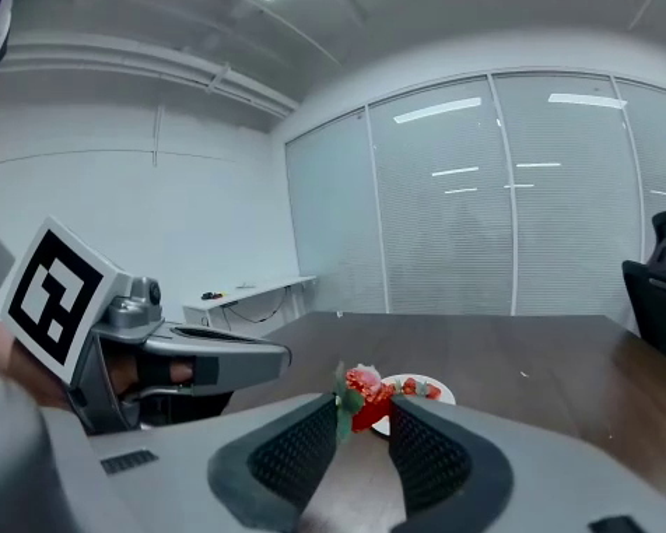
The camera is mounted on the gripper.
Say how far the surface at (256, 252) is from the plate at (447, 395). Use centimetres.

Straight line: 226.9 cm.

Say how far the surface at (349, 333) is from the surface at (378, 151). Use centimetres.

Straight line: 171.3 cm.

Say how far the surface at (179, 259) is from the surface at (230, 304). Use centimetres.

Straight line: 60.9 cm.

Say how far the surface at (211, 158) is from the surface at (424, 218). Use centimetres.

Straight line: 212.6 cm.

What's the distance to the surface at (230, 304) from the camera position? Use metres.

Looks like 1.849 m.

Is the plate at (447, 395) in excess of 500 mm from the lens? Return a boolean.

false

